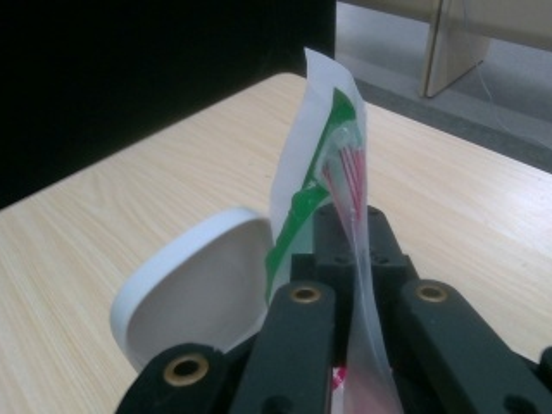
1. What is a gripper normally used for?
Grasping and holding objects.
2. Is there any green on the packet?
Yes, the packet has a green band on it.
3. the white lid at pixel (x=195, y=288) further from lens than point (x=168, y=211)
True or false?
False.
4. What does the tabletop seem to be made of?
It seems to be made of light-coloured wood or a wood-look laminate.
